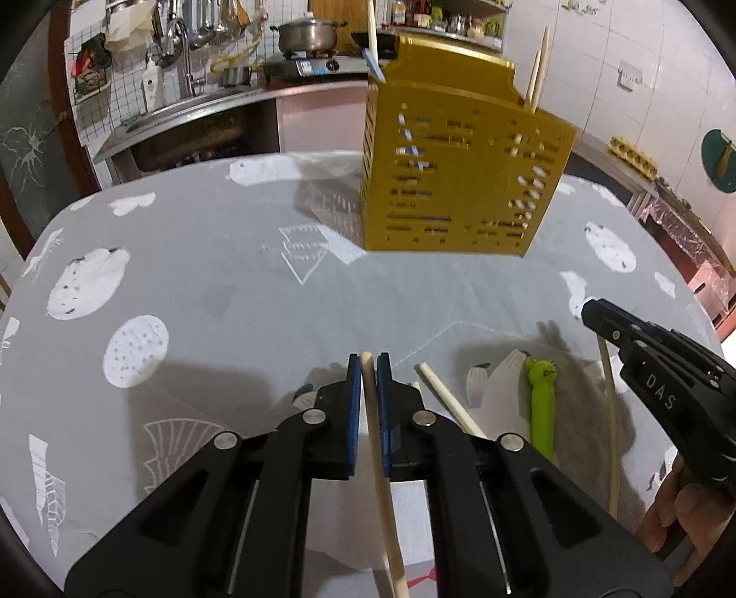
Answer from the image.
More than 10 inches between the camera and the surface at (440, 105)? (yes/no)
No
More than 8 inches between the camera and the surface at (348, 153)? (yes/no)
Yes
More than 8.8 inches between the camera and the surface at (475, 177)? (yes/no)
No
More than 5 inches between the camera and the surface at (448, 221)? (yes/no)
Yes
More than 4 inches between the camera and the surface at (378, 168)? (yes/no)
Yes
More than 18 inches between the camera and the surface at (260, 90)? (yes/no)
Yes
